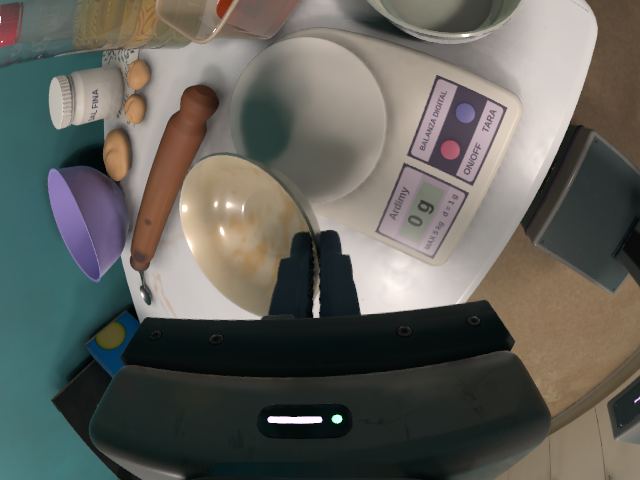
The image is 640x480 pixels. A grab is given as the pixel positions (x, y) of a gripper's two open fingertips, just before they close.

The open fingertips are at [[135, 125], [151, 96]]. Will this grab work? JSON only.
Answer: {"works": true}

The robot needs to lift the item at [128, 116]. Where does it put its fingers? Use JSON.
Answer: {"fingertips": [[136, 83], [143, 133]]}

